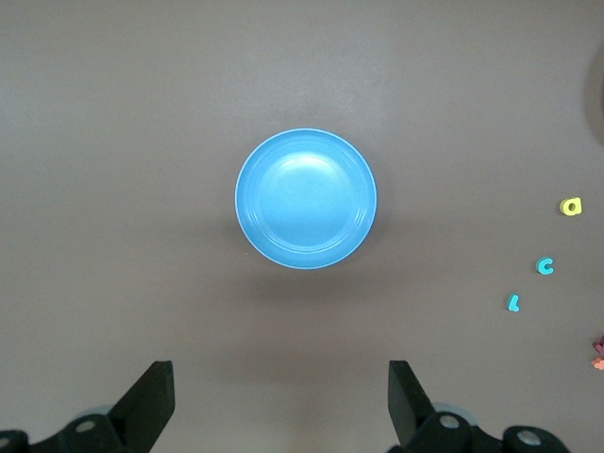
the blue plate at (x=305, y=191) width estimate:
19.7 cm
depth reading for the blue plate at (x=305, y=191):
52.6 cm
